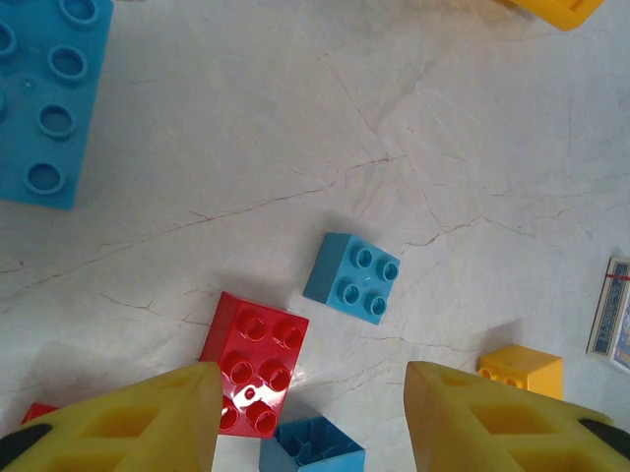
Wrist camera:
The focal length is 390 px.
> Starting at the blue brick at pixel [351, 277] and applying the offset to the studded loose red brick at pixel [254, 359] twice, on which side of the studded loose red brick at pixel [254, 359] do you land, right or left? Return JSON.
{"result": "left"}
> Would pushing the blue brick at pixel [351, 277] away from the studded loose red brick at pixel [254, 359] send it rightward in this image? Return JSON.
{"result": "yes"}
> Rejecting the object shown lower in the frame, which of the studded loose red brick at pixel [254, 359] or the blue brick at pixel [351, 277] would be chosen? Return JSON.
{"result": "the blue brick"}
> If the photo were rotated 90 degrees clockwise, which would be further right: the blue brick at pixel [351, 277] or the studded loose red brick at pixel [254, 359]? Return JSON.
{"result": "the blue brick"}
